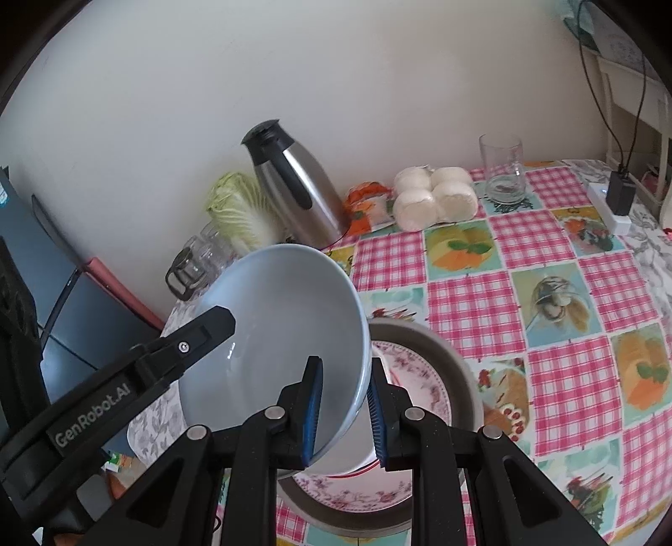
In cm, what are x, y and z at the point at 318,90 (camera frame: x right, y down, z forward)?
(-4.6, -43.4, 41.4)

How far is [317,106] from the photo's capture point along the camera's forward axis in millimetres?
447

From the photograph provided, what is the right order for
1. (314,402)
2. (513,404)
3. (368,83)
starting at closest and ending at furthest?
(314,402) < (513,404) < (368,83)

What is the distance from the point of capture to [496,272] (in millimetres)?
312

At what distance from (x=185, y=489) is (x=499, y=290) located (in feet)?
1.18

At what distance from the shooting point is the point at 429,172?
1.371ft

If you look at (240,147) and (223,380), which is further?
(240,147)

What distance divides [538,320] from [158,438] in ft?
2.37

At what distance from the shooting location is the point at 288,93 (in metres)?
0.42

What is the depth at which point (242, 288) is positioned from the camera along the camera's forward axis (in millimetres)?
146

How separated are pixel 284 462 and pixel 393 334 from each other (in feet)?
0.72

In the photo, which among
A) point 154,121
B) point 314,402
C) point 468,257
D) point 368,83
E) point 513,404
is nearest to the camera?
point 314,402

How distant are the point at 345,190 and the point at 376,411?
0.61 metres

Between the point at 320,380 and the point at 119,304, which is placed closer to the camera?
the point at 320,380

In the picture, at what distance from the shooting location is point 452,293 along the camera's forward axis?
1.075 ft

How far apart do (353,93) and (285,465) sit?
1.930ft

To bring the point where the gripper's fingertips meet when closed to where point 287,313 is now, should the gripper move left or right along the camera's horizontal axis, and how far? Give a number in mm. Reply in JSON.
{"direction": "left", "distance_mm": 31}

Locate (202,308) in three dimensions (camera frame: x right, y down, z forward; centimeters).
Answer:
(-8.3, 0.7, 14.0)

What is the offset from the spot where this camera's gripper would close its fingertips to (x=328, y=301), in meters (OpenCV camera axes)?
(-0.007, -0.034, 0.001)

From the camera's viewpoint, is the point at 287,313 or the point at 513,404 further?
the point at 513,404

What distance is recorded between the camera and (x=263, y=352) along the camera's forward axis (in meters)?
0.14

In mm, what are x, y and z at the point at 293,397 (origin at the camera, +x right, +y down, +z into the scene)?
(-16, 36, 85)

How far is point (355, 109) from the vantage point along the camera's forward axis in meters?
0.44

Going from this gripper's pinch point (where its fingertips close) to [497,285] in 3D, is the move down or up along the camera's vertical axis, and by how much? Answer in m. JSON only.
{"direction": "up", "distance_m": 0.051}

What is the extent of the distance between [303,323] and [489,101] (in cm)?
58.4

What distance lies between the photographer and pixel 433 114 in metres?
0.42

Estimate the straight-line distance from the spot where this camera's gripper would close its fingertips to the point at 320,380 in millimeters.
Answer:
28
